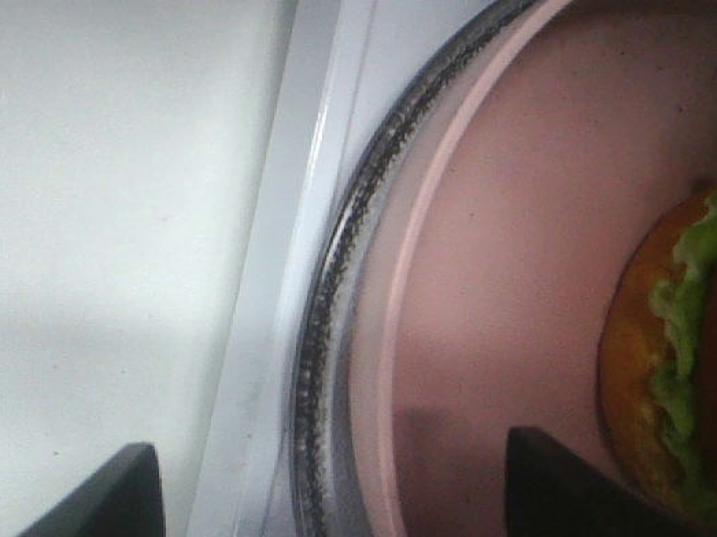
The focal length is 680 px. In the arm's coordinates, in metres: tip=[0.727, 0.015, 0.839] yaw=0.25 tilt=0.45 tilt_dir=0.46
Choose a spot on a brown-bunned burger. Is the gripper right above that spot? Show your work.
Brown-bunned burger: pixel (680, 356)
Where the gripper would land: (187, 334)
Offset right in the image ≈ 0.095 m
Offset up in the image ≈ 0.007 m, ignoring height (the point only appears below the landing spot because of the viewpoint)
Image right, in the arm's axes = (cos(yaw), sin(yaw)) = (cos(0.25), sin(0.25)) = (0.969, 0.247)
Image up, in the arm's axes = (-sin(yaw), cos(yaw)) = (-0.247, 0.969)
Move = offset right × image right + offset up × image up = 0.095 × (0.969, 0.247) + 0.007 × (-0.247, 0.969) = (0.090, 0.030) m
New position = tip + move = (0.727, 0.015) + (0.090, 0.030) = (0.817, 0.045) m
Length of the move = √(0.090² + 0.030²) = 0.095 m
Lined up (within 0.02 m)? 0.095 ≥ 0.02, so no
